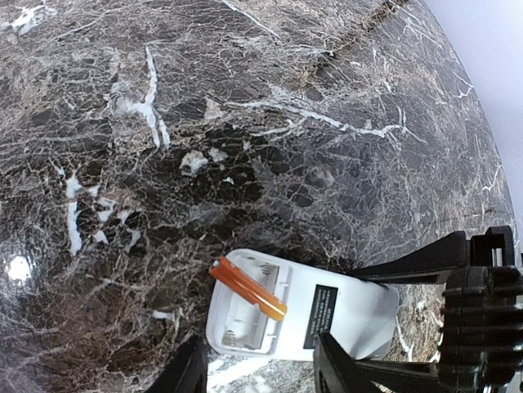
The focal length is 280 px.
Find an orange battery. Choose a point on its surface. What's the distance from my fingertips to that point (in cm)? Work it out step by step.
Where the fingertips would meet: at (261, 346), depth: about 9.2 cm
Orange battery: at (222, 269), depth: about 12.3 cm
Ahead = object depth - fingertip depth = 12.3 - 9.2 = 3.1 cm
Right of the fingertips: about -1.7 cm
Down from the fingertips: about -2.2 cm
Straight-line distance = sqrt(ahead^2 + right^2 + down^2) = sqrt(3.1^2 + (-1.7)^2 + (-2.2)^2) = 4.2 cm
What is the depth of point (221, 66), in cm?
17.2
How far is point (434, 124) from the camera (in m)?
0.288
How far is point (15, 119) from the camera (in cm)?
11.1
